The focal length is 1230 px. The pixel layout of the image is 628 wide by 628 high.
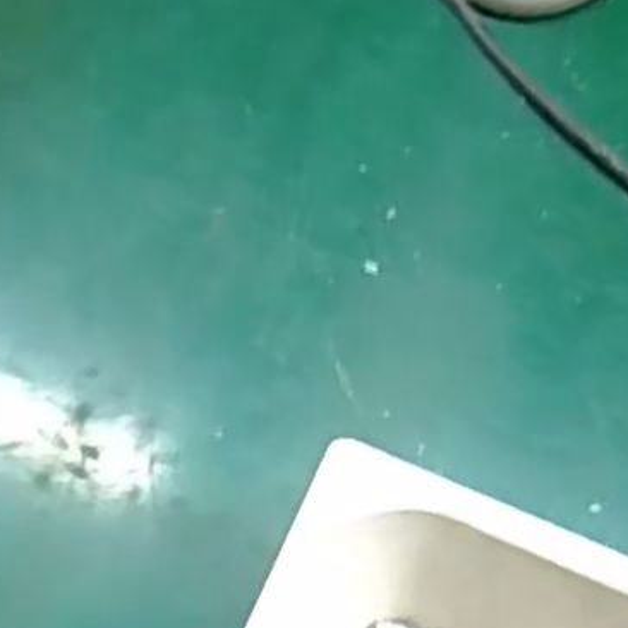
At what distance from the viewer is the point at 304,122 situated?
0.49 metres

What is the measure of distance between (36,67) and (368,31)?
141mm

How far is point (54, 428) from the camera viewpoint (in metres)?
0.47

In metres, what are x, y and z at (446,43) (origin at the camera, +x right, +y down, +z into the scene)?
(0.056, -0.113, 0.509)

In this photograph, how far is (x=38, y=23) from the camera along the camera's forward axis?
52.8 cm

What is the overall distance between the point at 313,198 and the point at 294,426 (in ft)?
0.29

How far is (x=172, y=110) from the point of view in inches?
19.85

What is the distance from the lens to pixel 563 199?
1.579 ft

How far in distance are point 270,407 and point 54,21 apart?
19.8cm

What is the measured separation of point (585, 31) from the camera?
1.654ft

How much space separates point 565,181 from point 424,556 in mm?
164

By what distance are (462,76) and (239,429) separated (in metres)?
0.17

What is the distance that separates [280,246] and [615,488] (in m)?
0.15

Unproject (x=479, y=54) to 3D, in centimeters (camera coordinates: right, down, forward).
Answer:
(6.9, -10.8, 50.7)

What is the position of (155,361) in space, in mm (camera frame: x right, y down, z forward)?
(-61, 18, 477)

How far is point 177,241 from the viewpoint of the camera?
19.25 inches

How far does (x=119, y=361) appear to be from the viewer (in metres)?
0.48

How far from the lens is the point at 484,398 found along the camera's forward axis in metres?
0.47
